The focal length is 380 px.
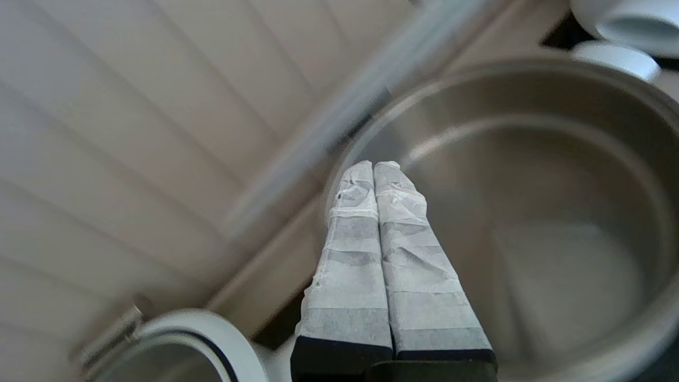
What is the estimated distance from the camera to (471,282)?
0.376 m

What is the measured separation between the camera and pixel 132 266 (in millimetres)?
480

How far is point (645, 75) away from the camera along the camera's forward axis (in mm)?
342

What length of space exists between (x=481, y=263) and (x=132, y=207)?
396mm

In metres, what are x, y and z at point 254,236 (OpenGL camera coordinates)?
(-0.125, -0.067, -0.554)

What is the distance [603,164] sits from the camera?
0.366 m

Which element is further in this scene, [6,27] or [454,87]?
[454,87]

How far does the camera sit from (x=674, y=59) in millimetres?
430

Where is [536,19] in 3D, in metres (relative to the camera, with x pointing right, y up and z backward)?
(0.285, 0.248, -0.551)

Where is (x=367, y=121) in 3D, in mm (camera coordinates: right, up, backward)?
(33, 83, -458)

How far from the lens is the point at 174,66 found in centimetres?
39.3

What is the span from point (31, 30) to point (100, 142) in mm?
112

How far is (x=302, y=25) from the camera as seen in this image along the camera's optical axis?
1.464 feet

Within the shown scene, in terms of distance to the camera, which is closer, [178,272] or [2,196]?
[2,196]

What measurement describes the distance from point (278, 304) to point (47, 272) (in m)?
0.270

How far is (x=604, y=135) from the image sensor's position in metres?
0.362

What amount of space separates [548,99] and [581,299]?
20.2 centimetres

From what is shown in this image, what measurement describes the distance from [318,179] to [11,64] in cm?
36.0

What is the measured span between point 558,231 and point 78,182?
0.490 meters

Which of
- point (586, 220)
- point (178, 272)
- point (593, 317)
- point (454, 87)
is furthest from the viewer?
point (178, 272)

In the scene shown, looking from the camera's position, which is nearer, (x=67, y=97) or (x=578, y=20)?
(x=67, y=97)

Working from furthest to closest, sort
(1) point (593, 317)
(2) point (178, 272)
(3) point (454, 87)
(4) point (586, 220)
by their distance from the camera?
(2) point (178, 272), (3) point (454, 87), (4) point (586, 220), (1) point (593, 317)

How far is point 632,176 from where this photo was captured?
0.339 m
